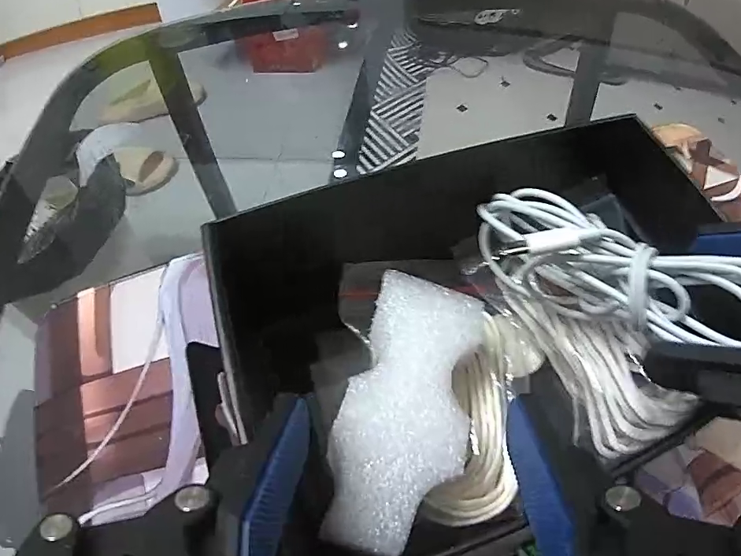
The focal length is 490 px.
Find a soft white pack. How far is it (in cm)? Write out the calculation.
Position in the image: (402, 432)
Edge pixels: (343, 399), (469, 441)
Size in the image = √((469 - 343)² + (441 - 399)²) = 133 px
Physical size ≈ 3.8 cm
Distance from the camera = focal length · physical size / size in the image = 490 · 3.8 / 133 = 14.0 cm
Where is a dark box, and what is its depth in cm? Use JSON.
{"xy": [276, 258], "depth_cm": 17.1}
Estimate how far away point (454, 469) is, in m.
0.130
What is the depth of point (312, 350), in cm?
19.0
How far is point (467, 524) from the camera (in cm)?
14.5
